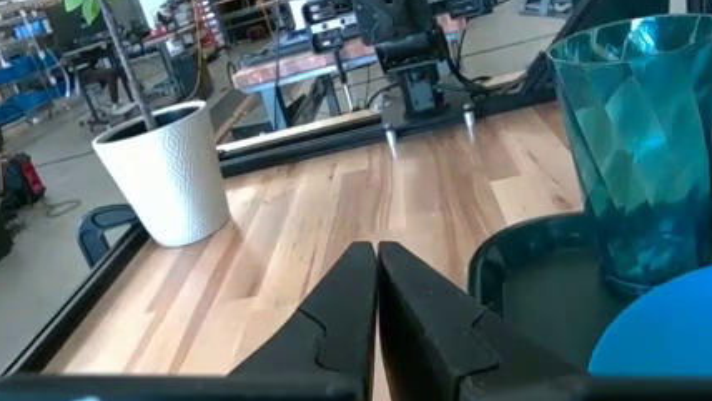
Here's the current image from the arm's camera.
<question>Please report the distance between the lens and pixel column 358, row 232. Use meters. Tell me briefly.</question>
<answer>The depth of pixel column 358, row 232 is 0.538 m.</answer>
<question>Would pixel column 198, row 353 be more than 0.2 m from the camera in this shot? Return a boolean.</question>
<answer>true</answer>
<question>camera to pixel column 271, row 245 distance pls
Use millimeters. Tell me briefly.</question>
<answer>In camera coordinates, pixel column 271, row 245 has a depth of 561 mm.</answer>
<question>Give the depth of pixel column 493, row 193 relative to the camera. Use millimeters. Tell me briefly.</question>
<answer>From the viewpoint of this photo, pixel column 493, row 193 is 532 mm away.</answer>
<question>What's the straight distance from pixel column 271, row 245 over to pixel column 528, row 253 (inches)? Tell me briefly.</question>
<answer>The Euclidean distance from pixel column 271, row 245 to pixel column 528, row 253 measures 10.4 in.</answer>
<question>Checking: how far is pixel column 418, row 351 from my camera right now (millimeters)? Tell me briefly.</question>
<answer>Pixel column 418, row 351 sits 76 mm from the camera.</answer>
